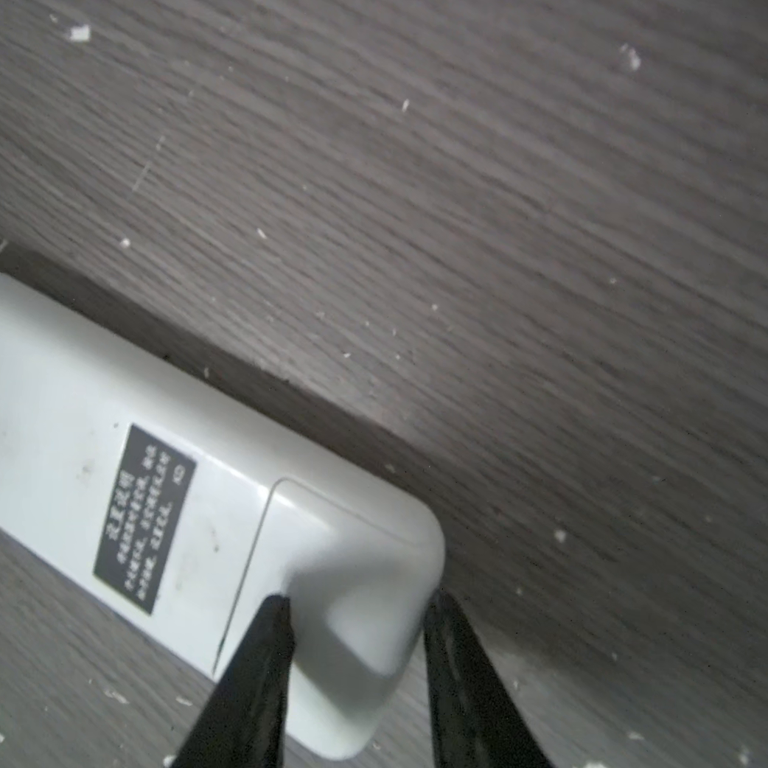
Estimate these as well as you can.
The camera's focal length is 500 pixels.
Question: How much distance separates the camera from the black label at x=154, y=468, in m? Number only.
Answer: 0.102

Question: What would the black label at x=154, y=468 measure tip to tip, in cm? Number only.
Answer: 3.4

